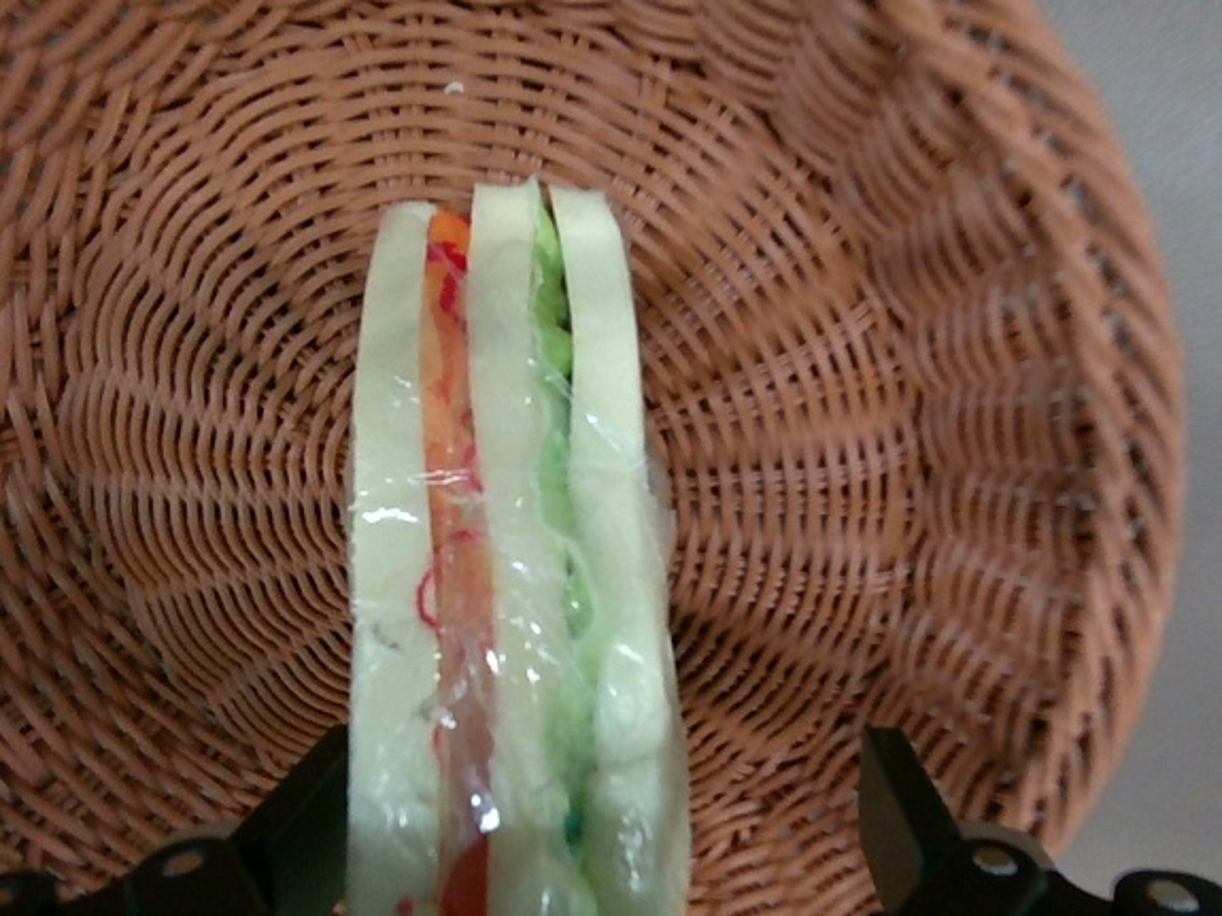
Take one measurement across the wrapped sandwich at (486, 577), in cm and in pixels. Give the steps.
Real span ≈ 4.9 cm
Edges: (350, 575), (665, 580)
Apparent span = √((665 - 350)² + (580 - 575)²) = 315 px
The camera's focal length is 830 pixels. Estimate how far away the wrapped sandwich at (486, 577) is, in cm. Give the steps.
Distance from the camera = focal length · real span / apparent span = 830 · 4.9 / 315 = 12.9 cm
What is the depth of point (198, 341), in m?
0.200
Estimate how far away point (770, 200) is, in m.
0.178
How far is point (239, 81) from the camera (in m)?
0.183
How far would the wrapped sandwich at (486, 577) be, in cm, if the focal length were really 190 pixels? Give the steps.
Distance from the camera = focal length · real span / apparent span = 190 · 4.9 / 315 = 3.0 cm
